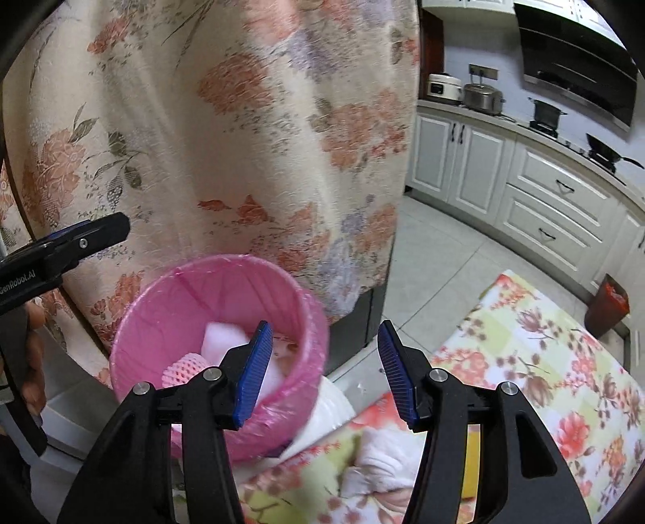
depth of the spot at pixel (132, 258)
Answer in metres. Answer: Close to 0.237 metres.
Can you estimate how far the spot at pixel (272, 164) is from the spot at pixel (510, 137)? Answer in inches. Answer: It comes to 57.4 inches.
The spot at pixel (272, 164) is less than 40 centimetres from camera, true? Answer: yes
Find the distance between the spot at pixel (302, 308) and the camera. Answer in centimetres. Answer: Depth: 23.6 centimetres.
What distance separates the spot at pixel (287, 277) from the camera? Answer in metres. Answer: Around 0.268 metres.
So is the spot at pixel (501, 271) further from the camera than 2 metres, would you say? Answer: no
